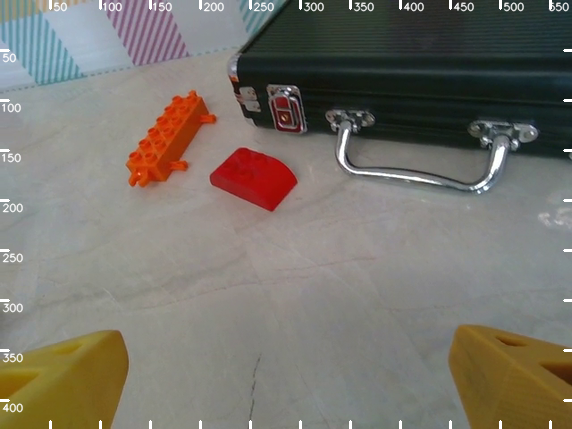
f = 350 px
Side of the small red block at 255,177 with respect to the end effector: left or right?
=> Left
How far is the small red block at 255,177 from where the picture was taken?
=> 9.9 inches
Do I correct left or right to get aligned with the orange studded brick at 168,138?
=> Left
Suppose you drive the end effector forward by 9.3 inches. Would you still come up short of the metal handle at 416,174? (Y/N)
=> N
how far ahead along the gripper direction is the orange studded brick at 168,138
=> 9.3 inches
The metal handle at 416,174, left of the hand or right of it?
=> Right
